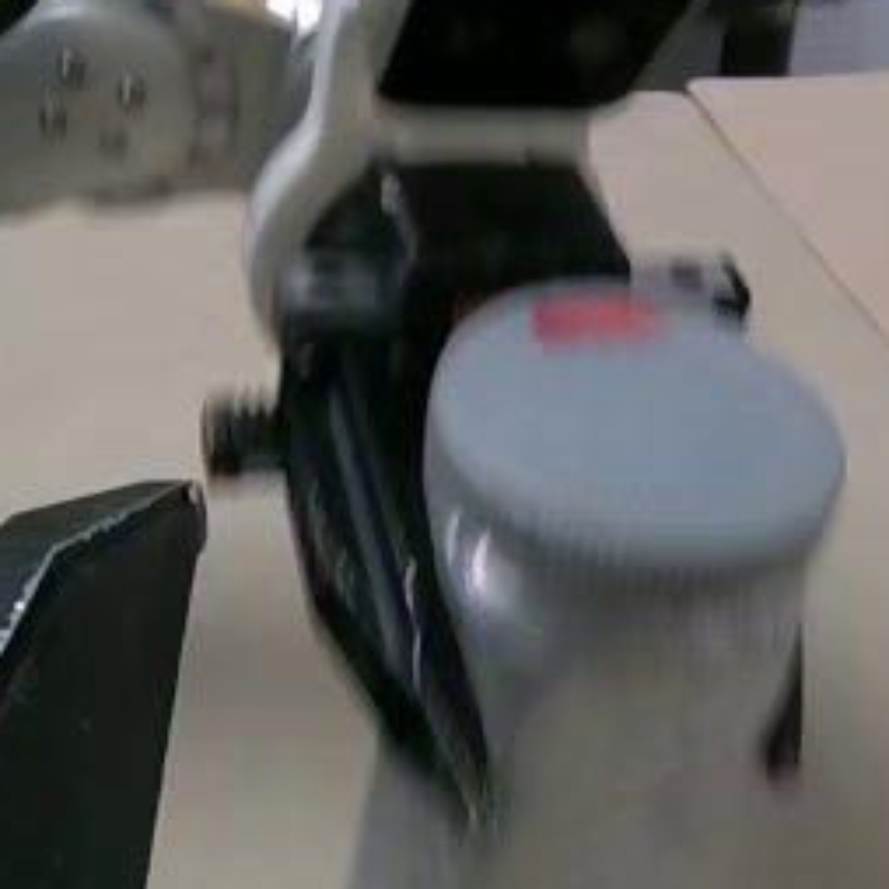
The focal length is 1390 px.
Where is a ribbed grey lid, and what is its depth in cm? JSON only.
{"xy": [607, 425], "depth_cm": 15.0}
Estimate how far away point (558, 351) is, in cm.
16.1
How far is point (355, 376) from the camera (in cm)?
20.2
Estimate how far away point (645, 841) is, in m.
0.164
